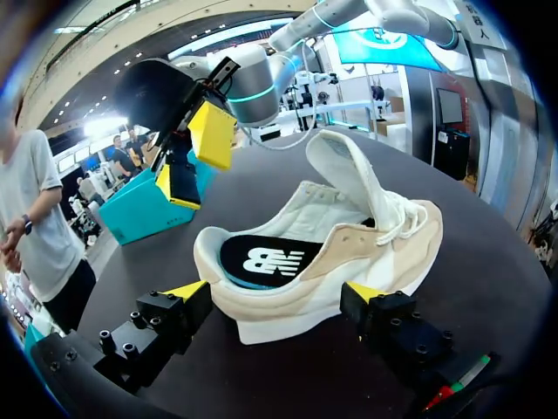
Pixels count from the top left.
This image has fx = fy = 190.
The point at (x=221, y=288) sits 4.9 in from the camera.
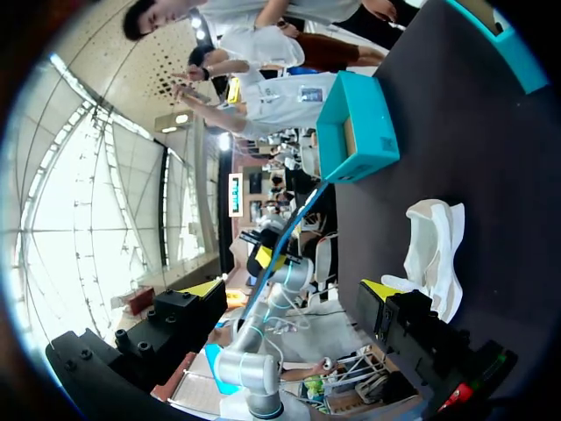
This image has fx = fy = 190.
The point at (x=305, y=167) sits 79.6 in from the camera.
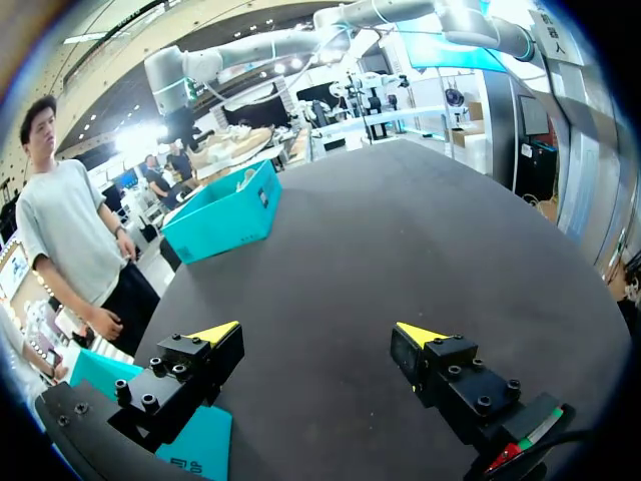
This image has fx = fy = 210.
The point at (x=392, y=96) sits 143.8 in from the camera.
